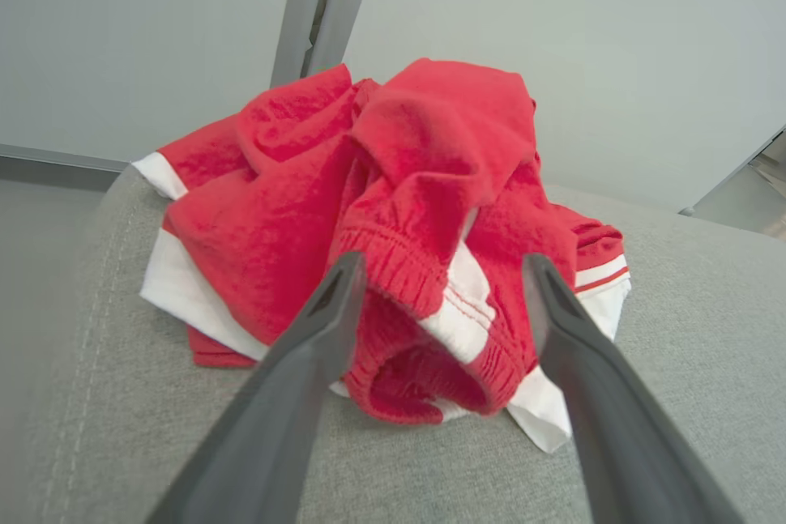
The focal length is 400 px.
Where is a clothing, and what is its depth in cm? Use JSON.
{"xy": [387, 170], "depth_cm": 14.8}
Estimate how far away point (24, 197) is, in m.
0.537
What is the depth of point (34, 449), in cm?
13.9
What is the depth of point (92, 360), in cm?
16.3
